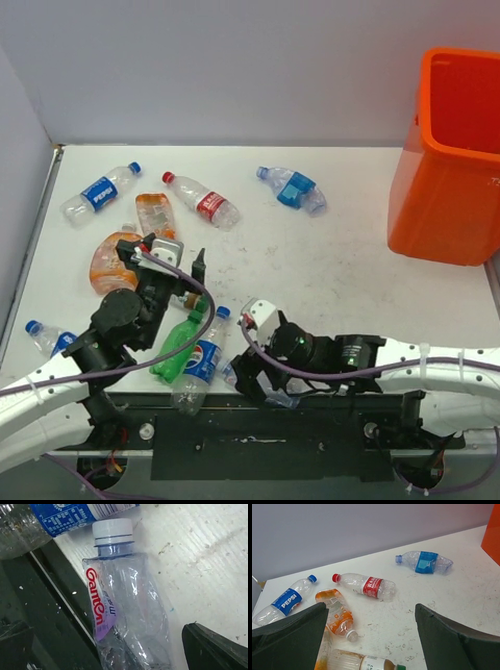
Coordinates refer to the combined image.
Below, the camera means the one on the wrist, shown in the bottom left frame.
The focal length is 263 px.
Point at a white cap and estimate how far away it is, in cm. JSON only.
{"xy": [113, 529], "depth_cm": 20.0}
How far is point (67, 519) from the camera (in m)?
0.20
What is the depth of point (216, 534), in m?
0.22
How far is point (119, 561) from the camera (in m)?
0.21
